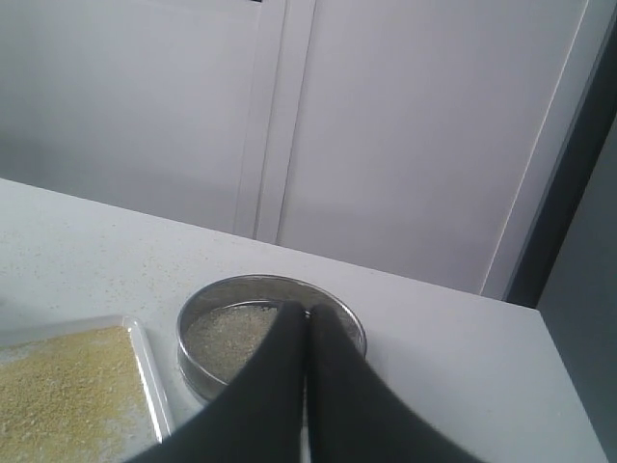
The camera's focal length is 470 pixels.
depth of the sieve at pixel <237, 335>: 22.3 in
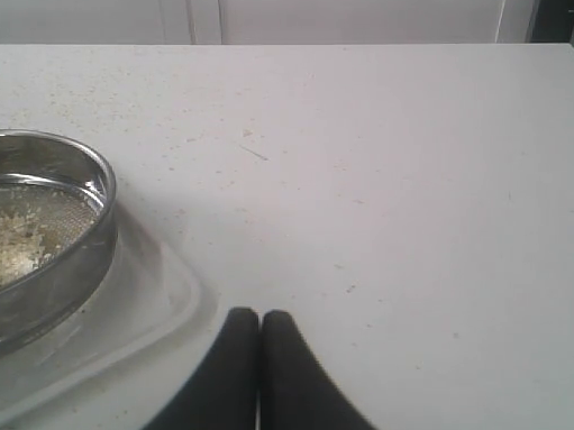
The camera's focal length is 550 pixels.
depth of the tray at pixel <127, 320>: 13.5 in
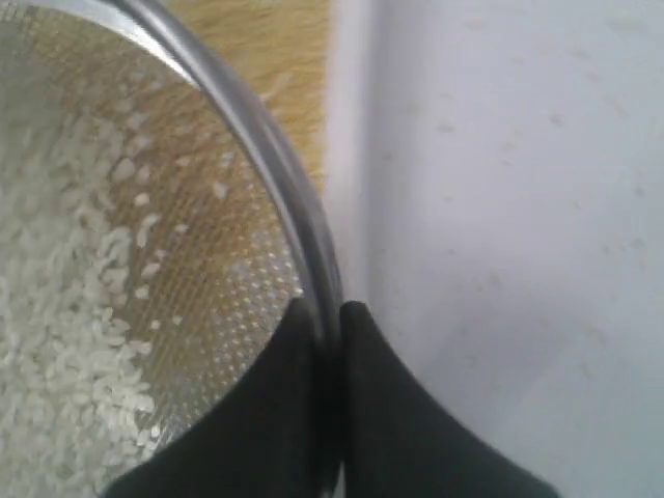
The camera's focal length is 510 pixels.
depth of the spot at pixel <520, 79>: 7.1 in
